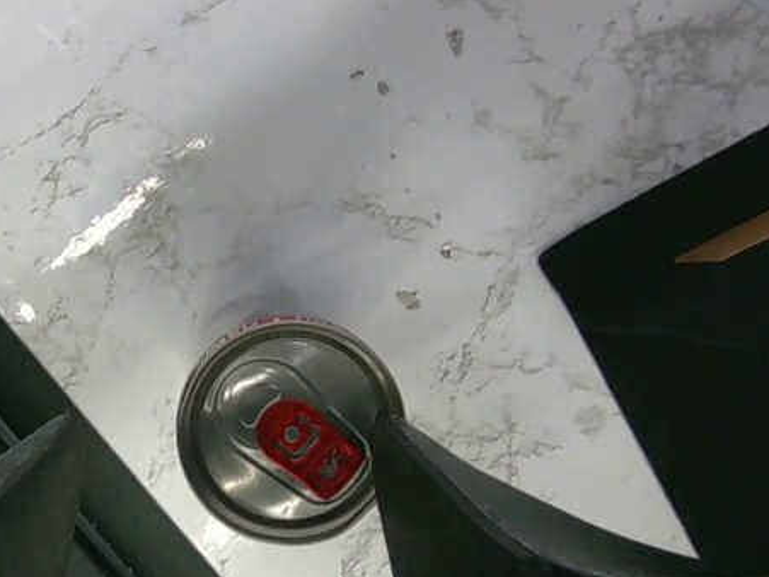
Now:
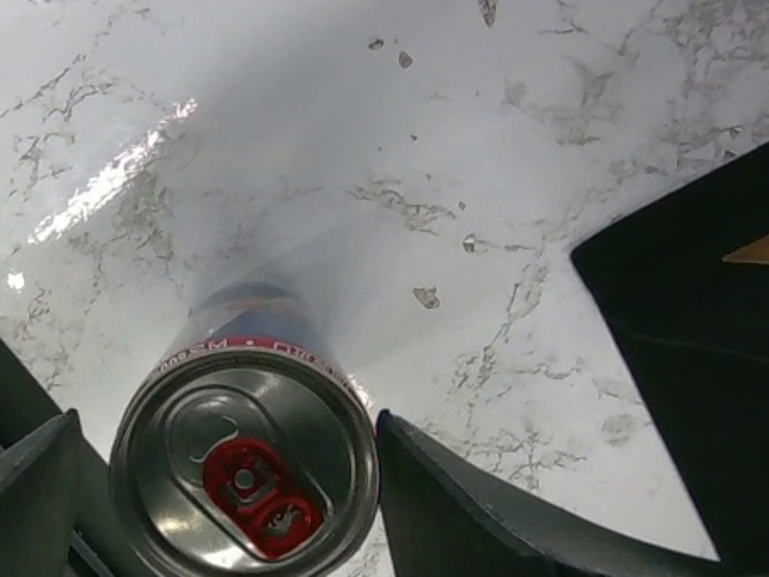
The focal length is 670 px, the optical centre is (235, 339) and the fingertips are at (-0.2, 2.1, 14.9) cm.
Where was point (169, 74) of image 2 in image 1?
[174, 103]
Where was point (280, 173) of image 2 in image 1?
[274, 189]
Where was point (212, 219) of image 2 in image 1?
[213, 231]
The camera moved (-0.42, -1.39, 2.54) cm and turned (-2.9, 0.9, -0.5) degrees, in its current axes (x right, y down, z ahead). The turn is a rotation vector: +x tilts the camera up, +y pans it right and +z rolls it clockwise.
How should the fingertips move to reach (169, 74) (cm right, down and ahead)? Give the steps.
Match in image 1: (174, 103)
Lens distortion: small, but the point shifts too little to triangulate reliably
Depth by eye ≈ 24.2 cm
Right of the camera = (x - centre x) × depth / focal length = (169 - 235) × 24.2 / 670 = -2.4 cm
Down from the camera = (y - centre y) × depth / focal length = (74 - 339) × 24.2 / 670 = -9.6 cm
Offset = (right, down, depth) - fingertips = (-2.4, -9.6, 24.2) - (-0.2, 2.1, 14.9) = (-2.2, -11.7, 9.3) cm
Would closing now pinch that exact spot? no
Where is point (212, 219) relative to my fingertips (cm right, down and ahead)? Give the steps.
Match in image 1: (213, 231)
Lens distortion: small
Without the rotation = (213, 231) rotated by (2.9, -0.9, 0.5) degrees = (203, 196)
Disparity in y = 196 - 219 = -23 px
Pixels from centre = 196 - 339 = -143 px
Depth = (focal length × move down - pixels from centre × move ahead) / disparity = (670 × (-1.39) - (-143) × 2.54) / (-23) = (-931.3 - (-363.22)) / (-23) = -568.08 / (-23) = 24.7 cm
Right of the camera = (x - centre x) × depth / focal length = (212 - 235) × 24.7 / 670 = -0.8 cm
Down from the camera = (y - centre y) × depth / focal length = (219 - 339) × 24.7 / 670 = -4.4 cm
Offset = (right, down, depth) - fingertips = (-0.8, -4.4, 24.7) - (-0.2, 2.1, 14.9) = (-0.6, -6.5, 9.8) cm
Would closing now pinch that exact spot? no
